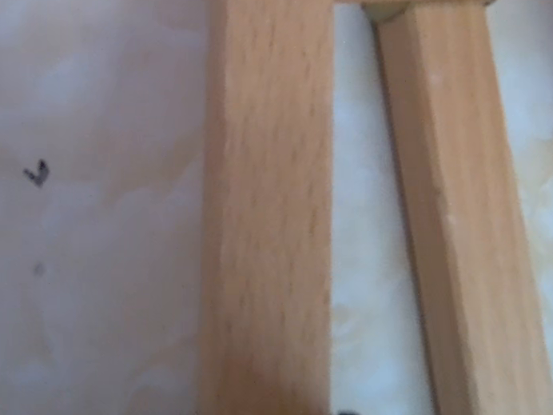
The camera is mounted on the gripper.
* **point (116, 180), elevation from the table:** 0 cm
